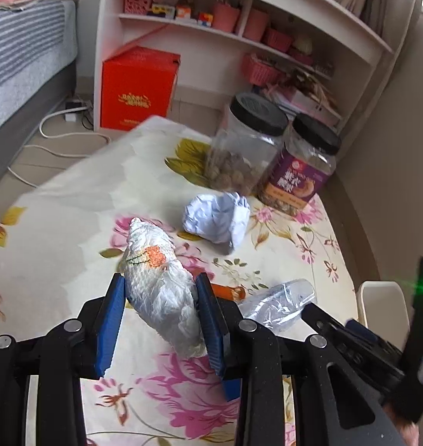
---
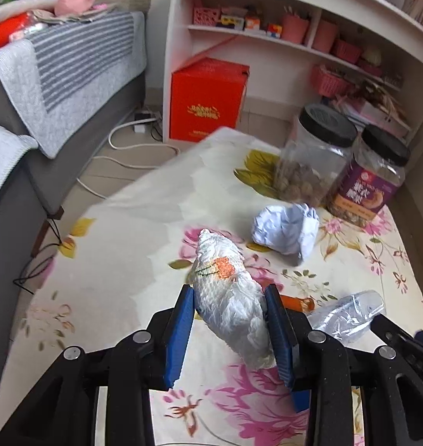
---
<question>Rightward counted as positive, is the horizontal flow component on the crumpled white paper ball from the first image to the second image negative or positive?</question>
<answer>Positive</answer>
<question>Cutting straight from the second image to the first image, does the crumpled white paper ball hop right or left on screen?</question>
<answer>Left</answer>
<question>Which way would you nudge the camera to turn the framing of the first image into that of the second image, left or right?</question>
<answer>Left</answer>
